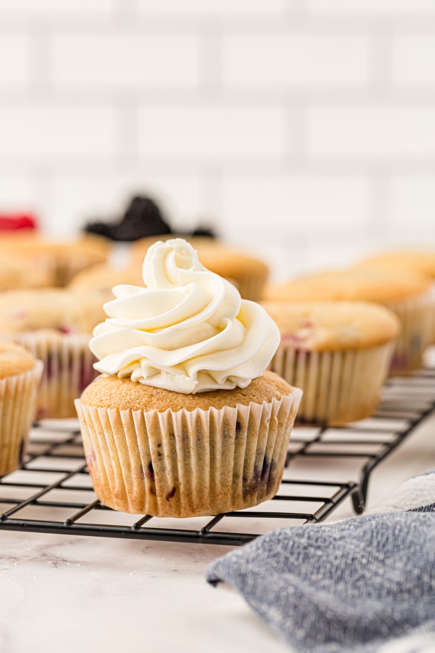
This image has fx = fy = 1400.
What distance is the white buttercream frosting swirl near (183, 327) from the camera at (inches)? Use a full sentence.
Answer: From where the picture was taken, the white buttercream frosting swirl near (183, 327) is about 17.0 in away.
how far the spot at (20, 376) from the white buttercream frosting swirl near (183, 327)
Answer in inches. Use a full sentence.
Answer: As the crow flies, the spot at (20, 376) to the white buttercream frosting swirl near (183, 327) is 2.8 in.
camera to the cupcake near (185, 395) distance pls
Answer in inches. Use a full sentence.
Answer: From the lens, the cupcake near (185, 395) is about 16.8 in away.
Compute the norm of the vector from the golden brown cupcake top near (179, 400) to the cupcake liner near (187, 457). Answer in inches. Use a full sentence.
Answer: Going straight from the golden brown cupcake top near (179, 400) to the cupcake liner near (187, 457) covers 0.7 in.
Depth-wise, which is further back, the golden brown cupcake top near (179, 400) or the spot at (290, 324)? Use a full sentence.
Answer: As for the golden brown cupcake top near (179, 400) and the spot at (290, 324), the farther away is the spot at (290, 324).
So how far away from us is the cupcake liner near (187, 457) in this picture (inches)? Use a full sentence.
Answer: The cupcake liner near (187, 457) is at a depth of 17.0 in.
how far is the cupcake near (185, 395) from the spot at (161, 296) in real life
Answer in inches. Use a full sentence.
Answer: The 3D distance between the spot at (161, 296) and the cupcake near (185, 395) comes to 1.4 in.
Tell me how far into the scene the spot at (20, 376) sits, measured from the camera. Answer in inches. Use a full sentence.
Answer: The camera depth at the spot at (20, 376) is 18.6 in.
